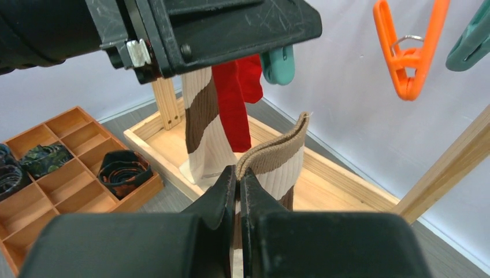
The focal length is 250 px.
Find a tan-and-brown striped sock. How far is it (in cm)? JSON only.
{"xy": [198, 84], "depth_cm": 19.8}
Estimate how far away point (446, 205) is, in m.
0.472
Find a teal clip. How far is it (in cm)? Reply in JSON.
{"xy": [278, 59], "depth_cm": 13.6}
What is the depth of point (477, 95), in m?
0.360
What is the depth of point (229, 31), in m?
0.116
